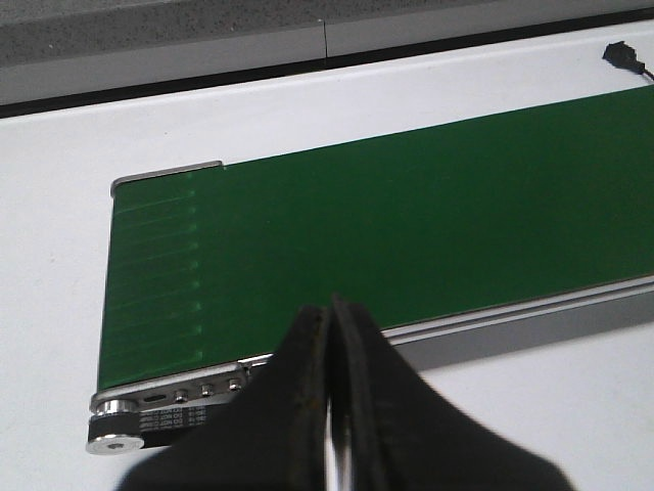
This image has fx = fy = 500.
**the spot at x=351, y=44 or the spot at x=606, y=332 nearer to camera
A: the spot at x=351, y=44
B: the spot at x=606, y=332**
B

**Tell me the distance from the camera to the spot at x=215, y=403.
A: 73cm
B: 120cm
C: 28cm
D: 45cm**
C

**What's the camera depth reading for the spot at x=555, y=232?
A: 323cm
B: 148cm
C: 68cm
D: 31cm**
D

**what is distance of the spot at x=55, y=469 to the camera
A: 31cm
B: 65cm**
A

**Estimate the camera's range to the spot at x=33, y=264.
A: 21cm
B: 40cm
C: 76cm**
B

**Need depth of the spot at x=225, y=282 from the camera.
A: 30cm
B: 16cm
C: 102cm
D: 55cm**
A

